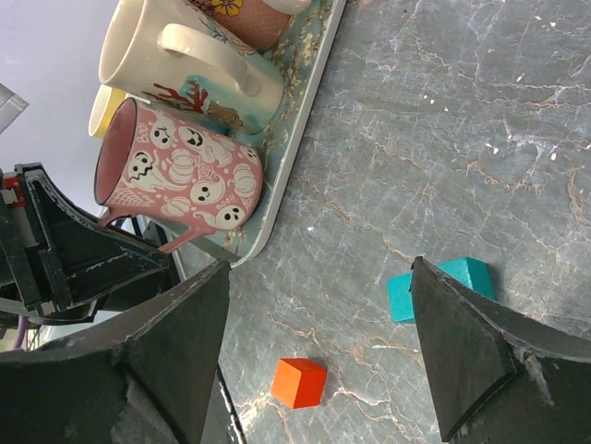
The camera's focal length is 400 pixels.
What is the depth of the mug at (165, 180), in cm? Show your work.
Physical span ~ 13.1 cm
Edges: (99, 153), (248, 216)
Apparent span = sqrt((248 - 99)**2 + (216 - 153)**2) = 162 px
Depth = focal length * physical span / apparent span = 400 * 13.1 / 162 = 32.3 cm
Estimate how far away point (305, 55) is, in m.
0.372
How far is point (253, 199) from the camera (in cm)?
34.6
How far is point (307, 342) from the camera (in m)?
0.297
